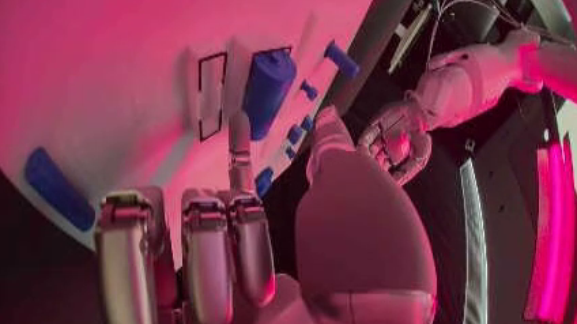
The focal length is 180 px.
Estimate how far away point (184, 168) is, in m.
0.146
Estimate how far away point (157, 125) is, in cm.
10.0
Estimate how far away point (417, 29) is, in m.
0.920
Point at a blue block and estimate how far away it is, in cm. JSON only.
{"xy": [268, 89], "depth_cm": 11.4}
